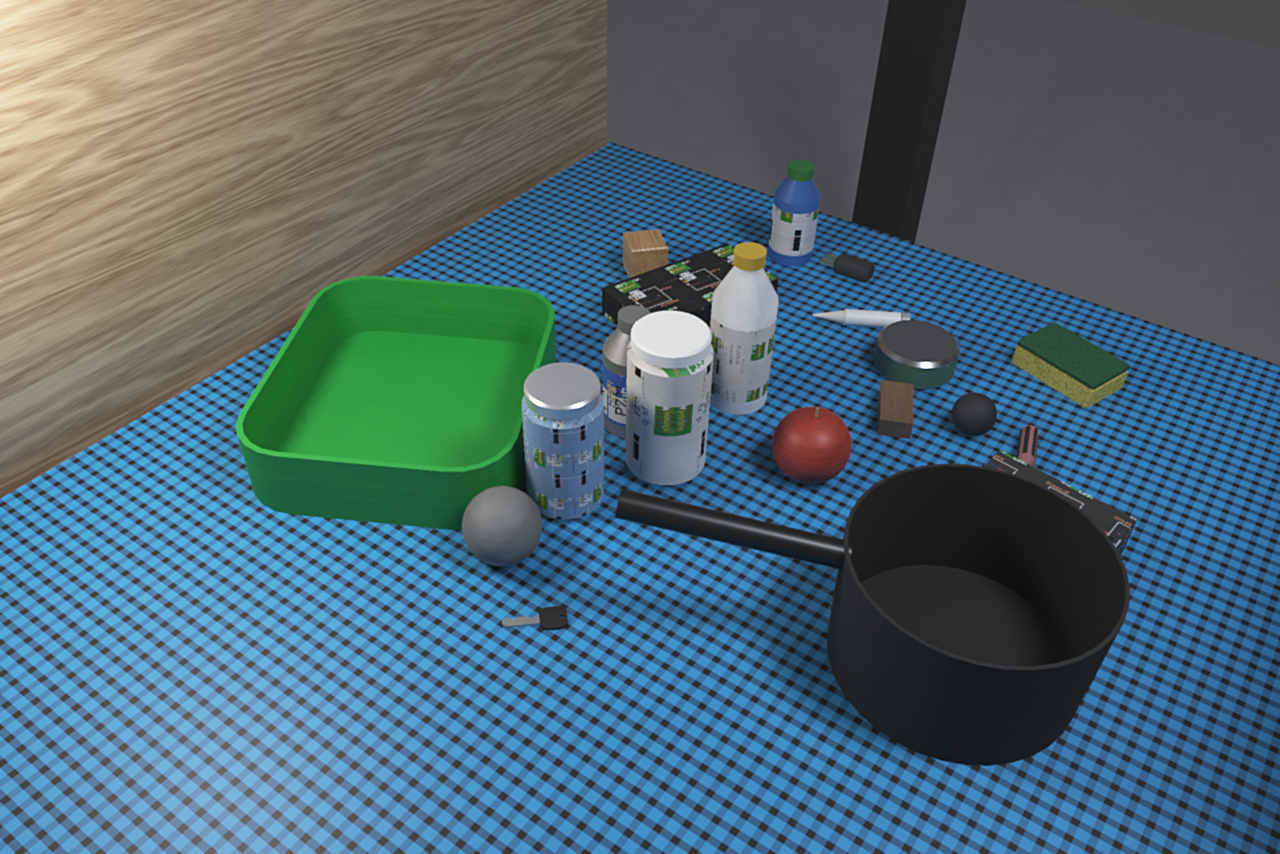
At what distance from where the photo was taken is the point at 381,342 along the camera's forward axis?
1.141m

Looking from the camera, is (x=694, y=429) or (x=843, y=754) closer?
(x=843, y=754)

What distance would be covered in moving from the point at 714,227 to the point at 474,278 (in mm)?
317

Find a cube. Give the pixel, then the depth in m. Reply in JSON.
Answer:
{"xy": [643, 251], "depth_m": 1.223}

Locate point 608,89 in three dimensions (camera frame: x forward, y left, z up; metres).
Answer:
(4.018, 0.119, 1.274)

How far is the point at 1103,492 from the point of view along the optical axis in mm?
989

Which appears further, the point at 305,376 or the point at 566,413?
the point at 305,376

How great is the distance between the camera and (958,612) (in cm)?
86.9

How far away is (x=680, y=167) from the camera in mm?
1478

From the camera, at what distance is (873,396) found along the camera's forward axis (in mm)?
1092

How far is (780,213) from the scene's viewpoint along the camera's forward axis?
4.092ft

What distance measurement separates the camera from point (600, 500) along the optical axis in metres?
0.953

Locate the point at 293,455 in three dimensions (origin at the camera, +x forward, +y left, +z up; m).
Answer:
(0.900, 0.293, -0.024)

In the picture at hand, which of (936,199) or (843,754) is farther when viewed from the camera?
(936,199)

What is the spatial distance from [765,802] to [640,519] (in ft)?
0.703

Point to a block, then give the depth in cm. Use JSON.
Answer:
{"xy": [895, 409], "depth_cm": 104.5}

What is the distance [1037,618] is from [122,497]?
798 millimetres

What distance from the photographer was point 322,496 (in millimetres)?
925

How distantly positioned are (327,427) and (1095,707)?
71.8 centimetres
